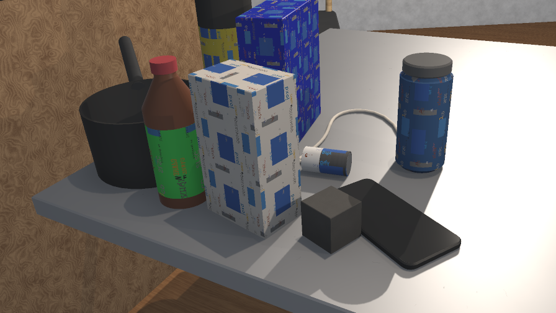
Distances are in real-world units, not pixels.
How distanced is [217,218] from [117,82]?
665 mm

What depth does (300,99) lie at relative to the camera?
29.60 inches

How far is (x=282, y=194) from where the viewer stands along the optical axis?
56.5 cm

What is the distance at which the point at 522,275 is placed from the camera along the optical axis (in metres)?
0.491

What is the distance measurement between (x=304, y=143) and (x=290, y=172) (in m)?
0.210

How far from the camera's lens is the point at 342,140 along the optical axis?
0.769 meters

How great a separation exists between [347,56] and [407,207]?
0.613 metres

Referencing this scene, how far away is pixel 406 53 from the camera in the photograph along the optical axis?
44.26 inches

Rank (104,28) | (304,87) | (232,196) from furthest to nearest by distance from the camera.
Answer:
(104,28)
(304,87)
(232,196)

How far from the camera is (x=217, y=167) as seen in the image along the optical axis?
1.886 ft

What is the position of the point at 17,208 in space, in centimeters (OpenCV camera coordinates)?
(-50.7, 10.1, 99.9)

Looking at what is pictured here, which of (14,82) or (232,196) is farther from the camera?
(14,82)

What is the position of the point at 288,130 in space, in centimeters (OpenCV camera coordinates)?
(1.1, -2.8, 54.2)

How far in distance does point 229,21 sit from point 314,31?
13.0 cm

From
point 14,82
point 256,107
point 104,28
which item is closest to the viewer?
point 256,107

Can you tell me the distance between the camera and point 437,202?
0.610 metres

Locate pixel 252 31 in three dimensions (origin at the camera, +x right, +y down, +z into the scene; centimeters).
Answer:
(-3.3, -16.3, 66.7)

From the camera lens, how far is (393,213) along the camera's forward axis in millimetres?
581

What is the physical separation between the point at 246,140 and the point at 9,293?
0.765 meters

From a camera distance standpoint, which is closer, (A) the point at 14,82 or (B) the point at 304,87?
(B) the point at 304,87

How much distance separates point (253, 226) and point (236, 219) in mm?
29

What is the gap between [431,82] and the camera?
0.608m
